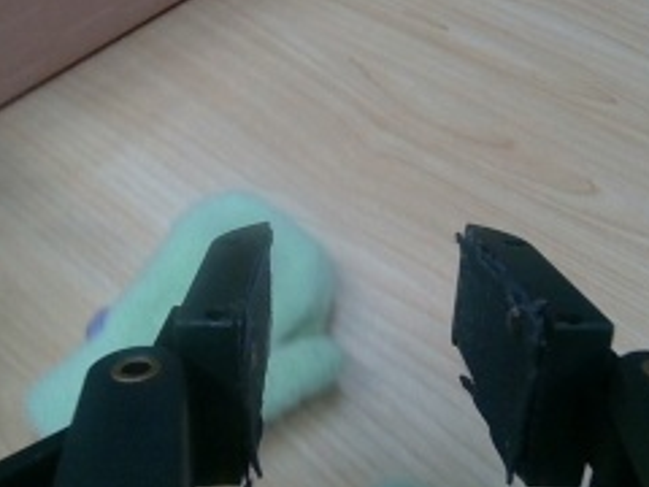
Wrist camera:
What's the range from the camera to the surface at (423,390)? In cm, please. It's roughly 21 cm from the lens.
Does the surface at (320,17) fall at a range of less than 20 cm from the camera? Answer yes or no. No.
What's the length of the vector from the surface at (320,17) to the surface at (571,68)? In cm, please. My estimate is 14 cm.
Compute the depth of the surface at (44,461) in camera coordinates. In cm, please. Somewhere near 6 cm.
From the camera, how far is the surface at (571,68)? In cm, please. Close to 31 cm.
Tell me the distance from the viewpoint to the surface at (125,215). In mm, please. The surface at (125,215) sits about 249 mm away.
